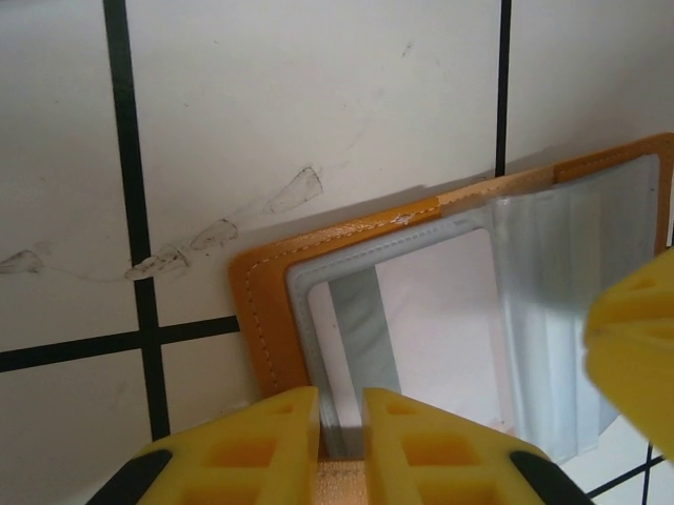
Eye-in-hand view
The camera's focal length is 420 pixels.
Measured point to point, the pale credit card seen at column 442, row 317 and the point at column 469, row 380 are 0.9 in apart.
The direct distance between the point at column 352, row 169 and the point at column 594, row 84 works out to 3.7 in.
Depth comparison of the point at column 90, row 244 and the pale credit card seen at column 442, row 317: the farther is the pale credit card seen at column 442, row 317.
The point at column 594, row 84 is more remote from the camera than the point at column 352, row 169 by 1.3 in.
